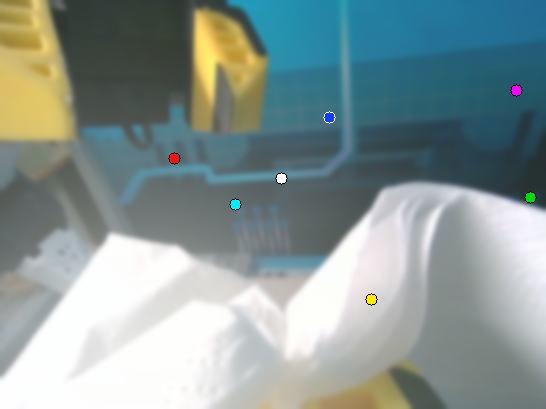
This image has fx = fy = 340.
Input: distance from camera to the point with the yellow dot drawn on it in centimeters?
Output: 6.6 centimeters.
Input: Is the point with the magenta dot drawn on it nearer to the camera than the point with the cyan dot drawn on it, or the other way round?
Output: The point with the magenta dot drawn on it.
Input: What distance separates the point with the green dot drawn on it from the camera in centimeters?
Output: 62.8 centimeters.
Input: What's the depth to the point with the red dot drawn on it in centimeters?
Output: 68.0 centimeters.
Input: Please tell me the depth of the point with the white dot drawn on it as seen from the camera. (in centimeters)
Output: 67.4 centimeters.
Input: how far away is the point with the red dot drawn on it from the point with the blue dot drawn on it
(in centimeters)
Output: 32.0 centimeters.
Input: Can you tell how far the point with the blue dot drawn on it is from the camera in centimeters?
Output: 59.1 centimeters.
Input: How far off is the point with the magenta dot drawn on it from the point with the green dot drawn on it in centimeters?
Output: 21.9 centimeters.
